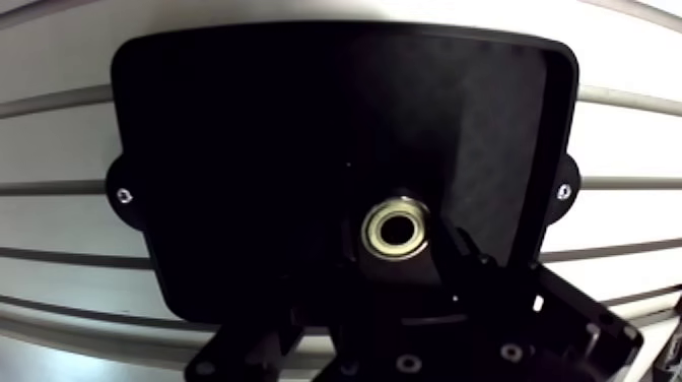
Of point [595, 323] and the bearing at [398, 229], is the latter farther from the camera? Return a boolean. true
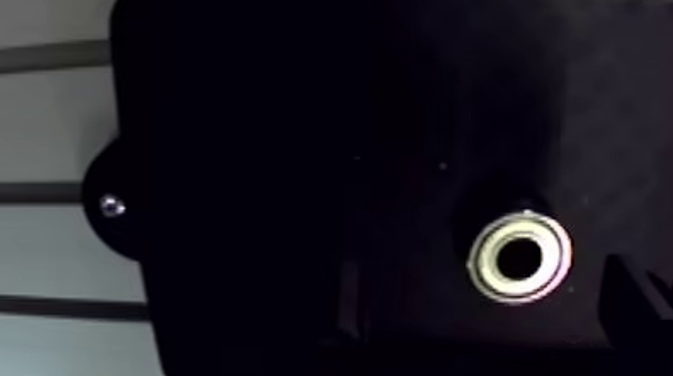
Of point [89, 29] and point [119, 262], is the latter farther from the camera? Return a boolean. true
